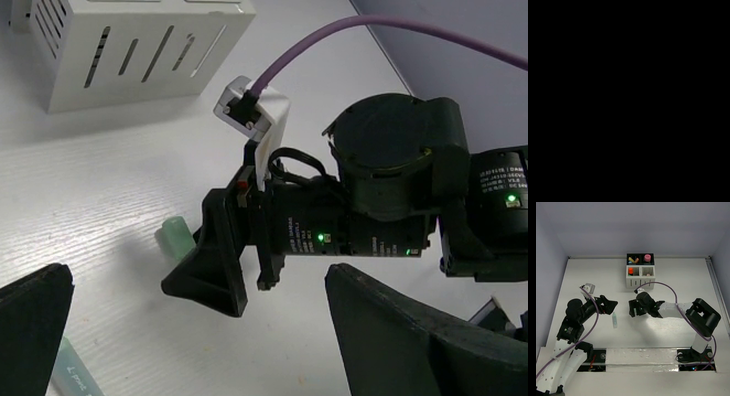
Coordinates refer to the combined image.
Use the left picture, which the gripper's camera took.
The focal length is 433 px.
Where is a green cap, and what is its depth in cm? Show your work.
Location: (175, 238)
Edge pixels: (163, 245), (190, 231)
Size in pixels = √((190 - 163)² + (245 - 231)²) = 30 px
Physical size ≈ 2.9 cm
Depth = focal length · physical size / size in pixels = 433 · 2.9 / 30 = 41.9 cm
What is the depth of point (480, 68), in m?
0.719
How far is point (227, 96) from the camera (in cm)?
29.3
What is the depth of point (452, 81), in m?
0.759
